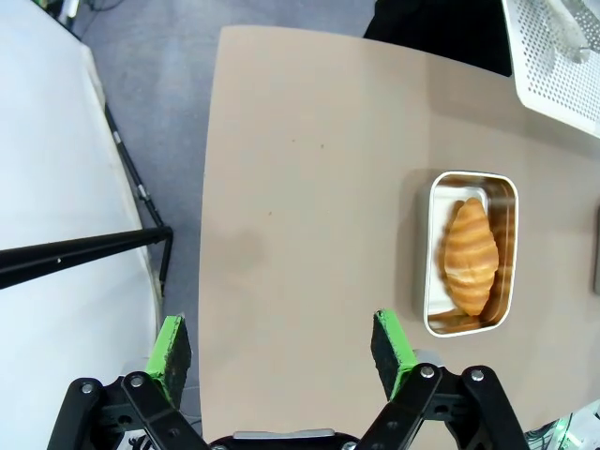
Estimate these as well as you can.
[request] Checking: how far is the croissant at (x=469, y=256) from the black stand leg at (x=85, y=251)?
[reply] My estimate is 0.586 m.
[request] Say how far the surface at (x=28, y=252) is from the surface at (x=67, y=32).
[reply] roughly 1.308 m
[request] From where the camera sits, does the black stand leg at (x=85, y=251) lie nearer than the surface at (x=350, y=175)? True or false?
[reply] false
